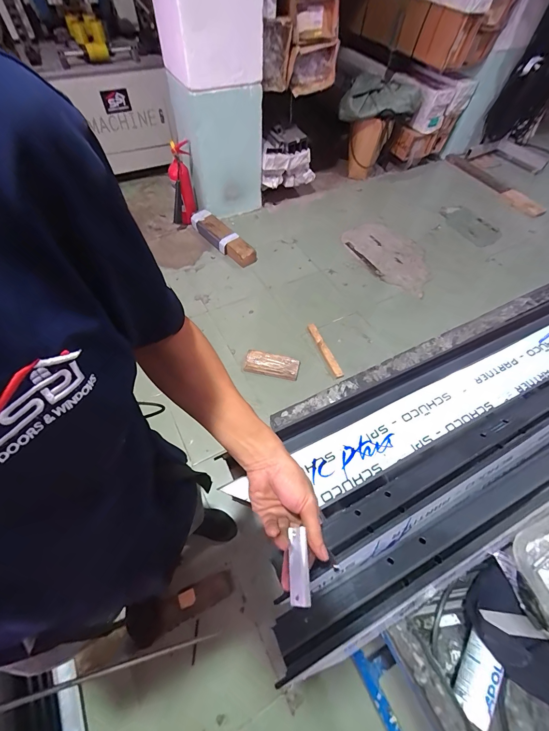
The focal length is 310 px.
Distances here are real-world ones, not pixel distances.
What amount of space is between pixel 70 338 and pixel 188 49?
2151mm

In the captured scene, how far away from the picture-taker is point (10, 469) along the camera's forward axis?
0.566 feet

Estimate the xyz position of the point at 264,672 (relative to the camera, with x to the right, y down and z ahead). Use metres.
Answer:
(-0.032, 0.986, 0.989)

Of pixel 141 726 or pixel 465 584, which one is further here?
pixel 141 726

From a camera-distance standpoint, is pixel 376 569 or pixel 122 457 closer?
pixel 122 457

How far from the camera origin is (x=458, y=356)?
2.113 ft

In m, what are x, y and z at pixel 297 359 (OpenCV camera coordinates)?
(0.125, -0.033, 1.676)

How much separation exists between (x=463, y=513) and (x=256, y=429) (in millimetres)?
382

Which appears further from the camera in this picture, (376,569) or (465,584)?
(465,584)

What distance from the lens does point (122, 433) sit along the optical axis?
27.5cm

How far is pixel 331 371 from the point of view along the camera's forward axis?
5.360 ft

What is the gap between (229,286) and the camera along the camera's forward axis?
80.49 inches

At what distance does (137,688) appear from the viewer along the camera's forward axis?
1003 mm

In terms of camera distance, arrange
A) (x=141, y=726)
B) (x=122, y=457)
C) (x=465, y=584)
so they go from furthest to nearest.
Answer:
(x=141, y=726) → (x=465, y=584) → (x=122, y=457)

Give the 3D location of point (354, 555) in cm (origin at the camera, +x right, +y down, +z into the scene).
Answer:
(11.6, 27.5, 44.4)

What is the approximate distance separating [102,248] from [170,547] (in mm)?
440

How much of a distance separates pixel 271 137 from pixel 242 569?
2.559 metres

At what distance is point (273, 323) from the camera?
6.075 feet

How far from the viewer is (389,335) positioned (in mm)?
1747

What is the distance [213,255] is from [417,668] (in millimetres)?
2105

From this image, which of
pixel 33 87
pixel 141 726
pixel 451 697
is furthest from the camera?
pixel 141 726

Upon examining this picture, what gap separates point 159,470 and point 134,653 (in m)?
1.012

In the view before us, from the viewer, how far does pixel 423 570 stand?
1.428 feet
